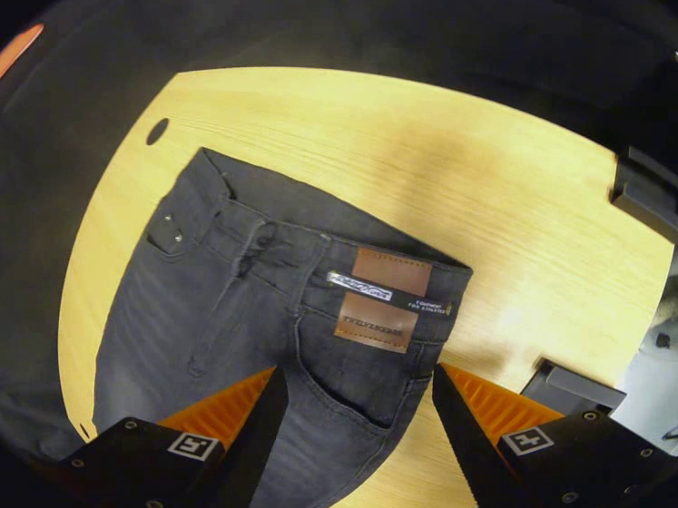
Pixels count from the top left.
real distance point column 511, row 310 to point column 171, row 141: 0.450 m.
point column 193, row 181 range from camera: 0.277 m.
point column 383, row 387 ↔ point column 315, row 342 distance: 0.053 m.
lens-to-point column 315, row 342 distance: 0.174 m.
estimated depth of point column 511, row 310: 0.155 m.
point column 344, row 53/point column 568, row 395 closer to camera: Point column 568, row 395.
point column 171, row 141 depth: 0.337 m.
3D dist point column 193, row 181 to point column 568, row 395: 0.383 m.
